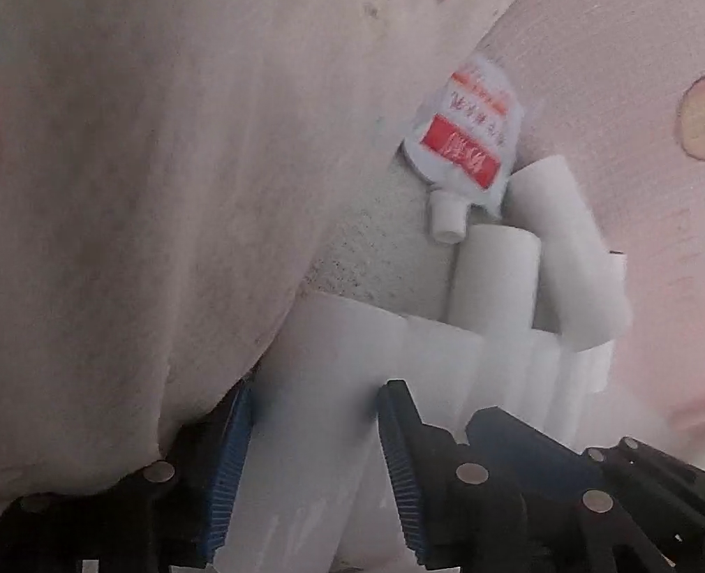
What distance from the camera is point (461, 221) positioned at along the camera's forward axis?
0.575ft

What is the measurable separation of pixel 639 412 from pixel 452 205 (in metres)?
0.541

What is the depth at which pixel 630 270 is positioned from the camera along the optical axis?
1.014ft

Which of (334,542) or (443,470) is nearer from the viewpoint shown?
(443,470)

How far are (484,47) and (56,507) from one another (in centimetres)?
24.9

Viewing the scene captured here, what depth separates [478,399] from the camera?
0.170 meters

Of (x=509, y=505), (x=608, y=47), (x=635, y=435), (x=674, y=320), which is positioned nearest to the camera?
(x=509, y=505)

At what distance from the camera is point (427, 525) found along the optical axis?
7.0 centimetres

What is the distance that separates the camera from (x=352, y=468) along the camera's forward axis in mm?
128

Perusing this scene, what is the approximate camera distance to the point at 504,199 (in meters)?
0.201

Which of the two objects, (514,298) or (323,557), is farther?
(514,298)

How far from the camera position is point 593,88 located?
19.7cm

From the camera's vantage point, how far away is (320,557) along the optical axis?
0.120 meters

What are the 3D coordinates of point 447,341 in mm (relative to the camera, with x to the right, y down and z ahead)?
(35, 20, 155)

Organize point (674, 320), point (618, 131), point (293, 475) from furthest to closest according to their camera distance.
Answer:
point (674, 320) > point (618, 131) > point (293, 475)

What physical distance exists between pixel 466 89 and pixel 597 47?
0.087 m

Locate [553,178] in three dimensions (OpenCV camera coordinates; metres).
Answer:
(0.100, -0.053, 0.192)

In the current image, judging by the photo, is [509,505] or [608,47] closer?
[509,505]

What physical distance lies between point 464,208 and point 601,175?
0.134m

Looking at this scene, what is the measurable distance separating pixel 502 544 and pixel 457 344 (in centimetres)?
10.3

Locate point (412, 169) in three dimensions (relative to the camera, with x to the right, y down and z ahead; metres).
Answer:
(0.026, -0.048, 0.174)

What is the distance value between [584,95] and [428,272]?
143 millimetres

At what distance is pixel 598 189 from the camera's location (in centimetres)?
24.6
